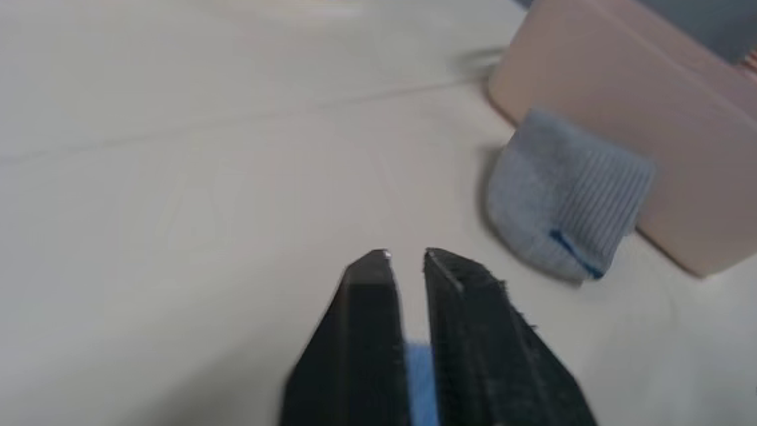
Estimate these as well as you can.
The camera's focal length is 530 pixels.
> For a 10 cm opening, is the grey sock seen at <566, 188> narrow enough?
yes
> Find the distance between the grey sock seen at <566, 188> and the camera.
Somewhere near 30.5 cm.
